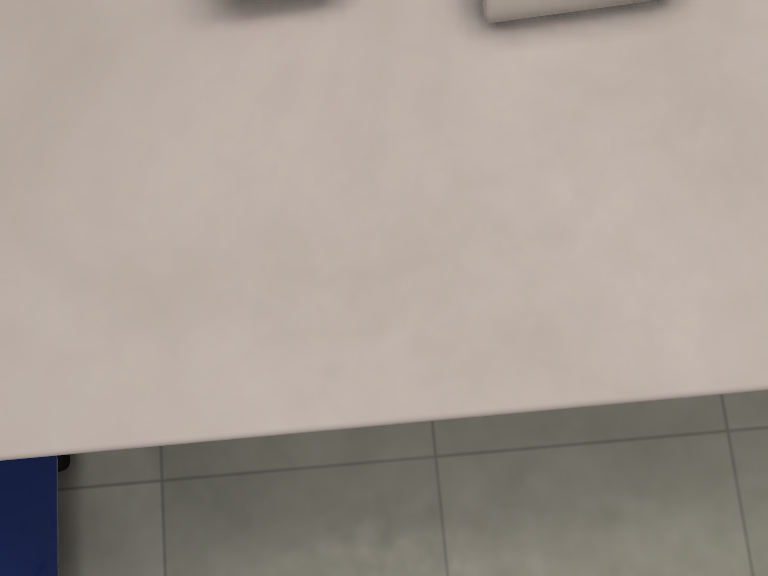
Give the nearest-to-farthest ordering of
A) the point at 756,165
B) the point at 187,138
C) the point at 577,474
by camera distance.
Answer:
the point at 756,165 → the point at 187,138 → the point at 577,474

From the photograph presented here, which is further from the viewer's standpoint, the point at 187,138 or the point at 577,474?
the point at 577,474

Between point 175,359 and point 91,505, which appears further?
point 91,505

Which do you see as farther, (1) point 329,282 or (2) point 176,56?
(2) point 176,56

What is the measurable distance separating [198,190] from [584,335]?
1.562ft

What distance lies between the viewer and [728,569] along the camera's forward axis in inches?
57.27

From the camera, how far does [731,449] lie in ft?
4.899

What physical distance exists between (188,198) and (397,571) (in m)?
0.982

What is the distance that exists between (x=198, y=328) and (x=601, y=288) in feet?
1.496

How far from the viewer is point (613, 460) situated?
1.513 metres

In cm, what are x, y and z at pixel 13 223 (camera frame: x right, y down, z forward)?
(-45.0, -7.8, 89.0)

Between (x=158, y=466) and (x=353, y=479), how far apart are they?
432 millimetres

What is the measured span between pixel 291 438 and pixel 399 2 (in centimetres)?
99.4

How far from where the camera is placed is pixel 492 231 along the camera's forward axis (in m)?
0.828

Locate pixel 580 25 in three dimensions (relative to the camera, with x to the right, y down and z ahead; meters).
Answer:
(0.231, -0.308, 0.860)

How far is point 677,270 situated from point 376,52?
43.0 centimetres

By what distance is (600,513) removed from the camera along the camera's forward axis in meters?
1.497

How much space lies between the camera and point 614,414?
5.015ft

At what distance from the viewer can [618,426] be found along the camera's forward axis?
1.524 metres

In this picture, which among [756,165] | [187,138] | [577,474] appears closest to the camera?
[756,165]

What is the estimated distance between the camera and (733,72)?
0.832 metres

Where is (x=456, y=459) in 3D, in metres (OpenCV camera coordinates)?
(0.153, 0.361, 1.545)

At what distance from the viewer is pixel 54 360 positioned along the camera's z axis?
0.854 meters
